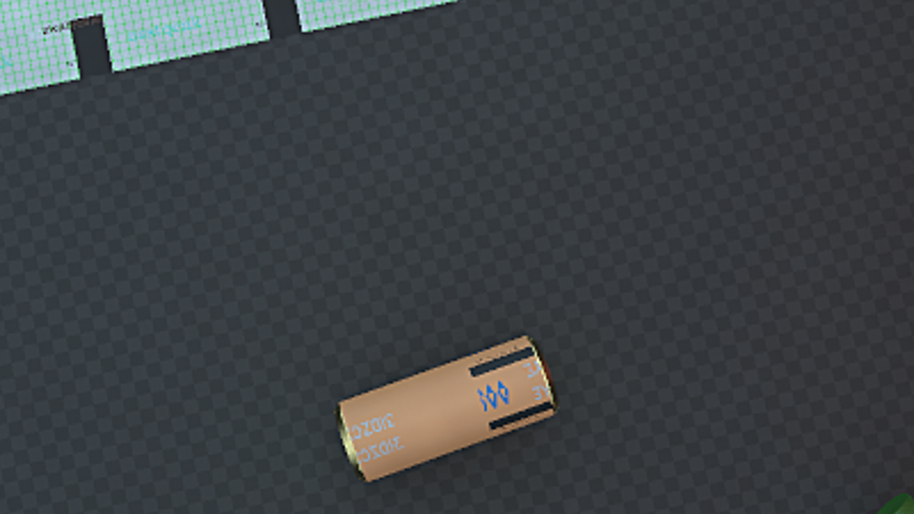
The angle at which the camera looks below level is 81 degrees.
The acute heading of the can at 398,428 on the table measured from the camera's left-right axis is 20 degrees.
